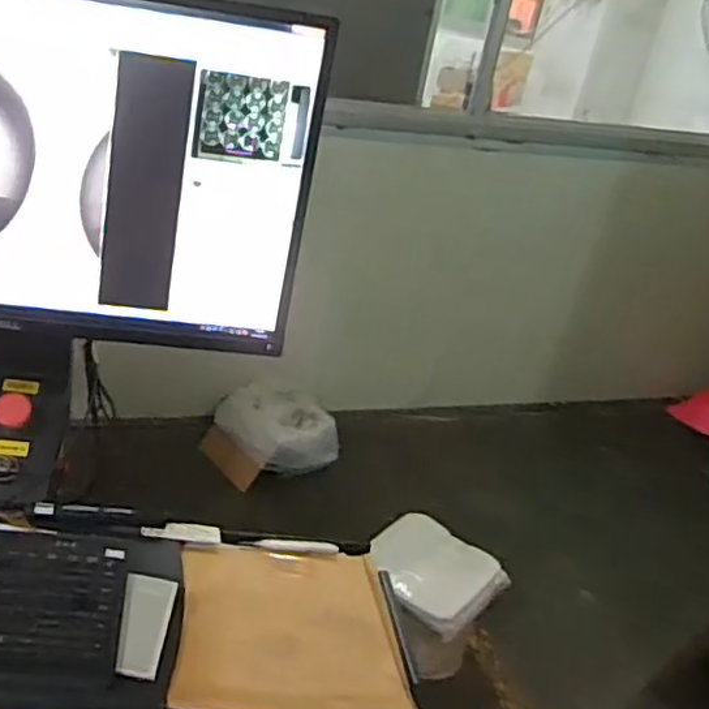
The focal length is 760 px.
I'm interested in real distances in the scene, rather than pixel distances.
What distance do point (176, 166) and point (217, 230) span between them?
76 millimetres

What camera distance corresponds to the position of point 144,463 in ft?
7.15

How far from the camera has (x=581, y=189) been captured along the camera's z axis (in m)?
2.73

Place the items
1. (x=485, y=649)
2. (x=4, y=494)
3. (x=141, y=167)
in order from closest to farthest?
(x=141, y=167)
(x=4, y=494)
(x=485, y=649)

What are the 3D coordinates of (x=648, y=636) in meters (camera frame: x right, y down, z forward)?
(0.818, 0.806, 2.385)

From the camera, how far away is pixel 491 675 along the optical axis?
1.74 m

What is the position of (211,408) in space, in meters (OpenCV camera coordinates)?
(-0.445, 0.161, 2.262)

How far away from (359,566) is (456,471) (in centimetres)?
203.4

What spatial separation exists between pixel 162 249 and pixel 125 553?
11.38 inches

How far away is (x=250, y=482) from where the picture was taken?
88.51 inches

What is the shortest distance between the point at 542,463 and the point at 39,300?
87.84 inches

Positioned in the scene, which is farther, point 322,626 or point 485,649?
point 485,649

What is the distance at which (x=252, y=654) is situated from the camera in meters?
0.66

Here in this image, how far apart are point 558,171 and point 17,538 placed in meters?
2.44

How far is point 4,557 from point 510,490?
226.0 centimetres

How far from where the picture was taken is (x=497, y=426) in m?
2.74

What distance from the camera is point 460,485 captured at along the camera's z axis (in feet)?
9.14

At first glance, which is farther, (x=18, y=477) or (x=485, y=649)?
(x=485, y=649)

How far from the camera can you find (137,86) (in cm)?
63.9

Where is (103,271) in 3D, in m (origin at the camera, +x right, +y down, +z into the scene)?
(-0.244, -0.080, 0.696)

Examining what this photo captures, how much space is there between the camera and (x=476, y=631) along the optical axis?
182.2cm

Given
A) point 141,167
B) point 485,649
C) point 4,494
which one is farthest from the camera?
point 485,649
